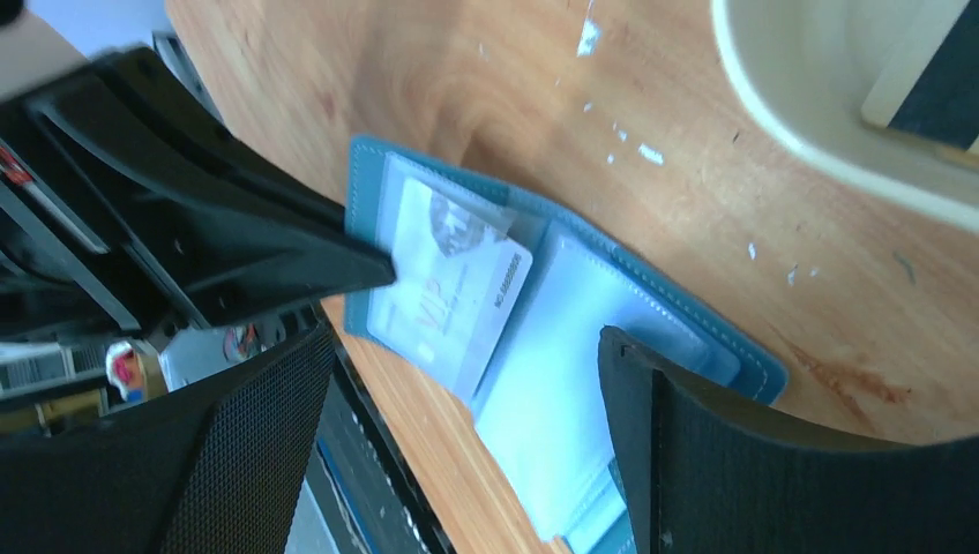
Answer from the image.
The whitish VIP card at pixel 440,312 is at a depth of 7.7 inches.
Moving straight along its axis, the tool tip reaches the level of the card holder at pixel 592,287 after 0.6 inches.
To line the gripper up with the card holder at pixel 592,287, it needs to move 1.5 inches to the right.
